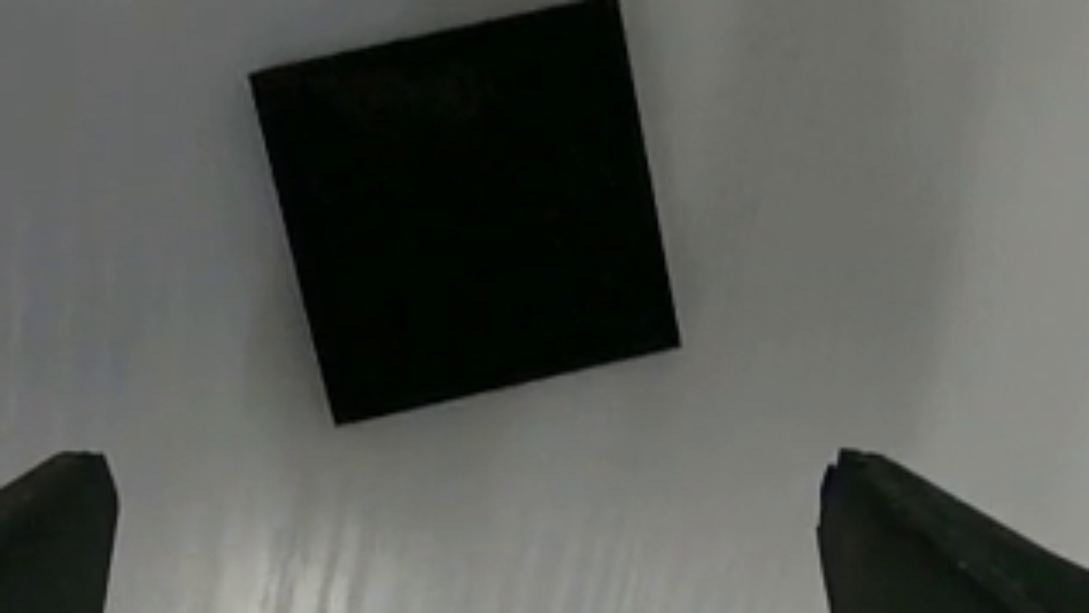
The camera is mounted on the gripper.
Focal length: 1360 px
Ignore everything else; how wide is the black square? 4.7 cm
